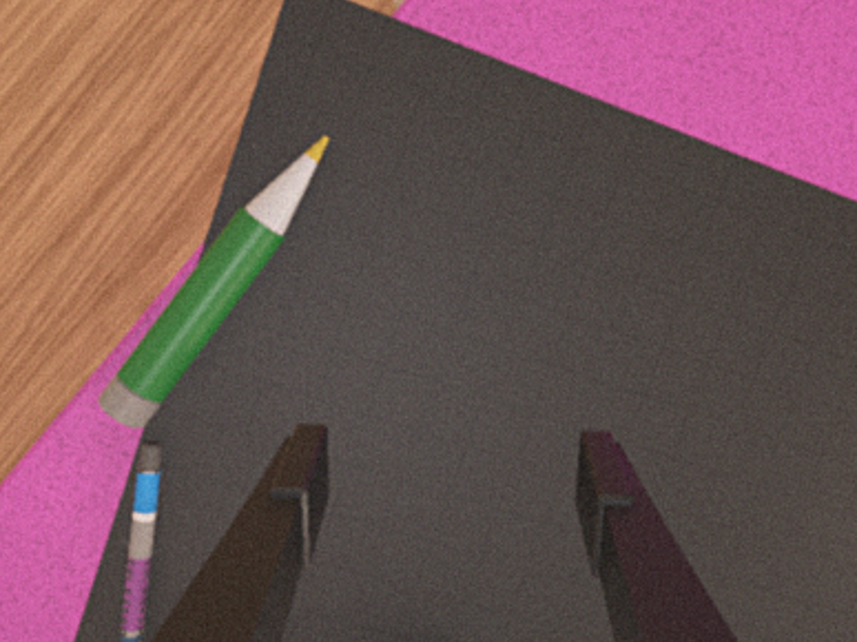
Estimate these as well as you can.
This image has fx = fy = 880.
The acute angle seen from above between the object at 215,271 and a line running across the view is 53°.
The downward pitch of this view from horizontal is 80°.
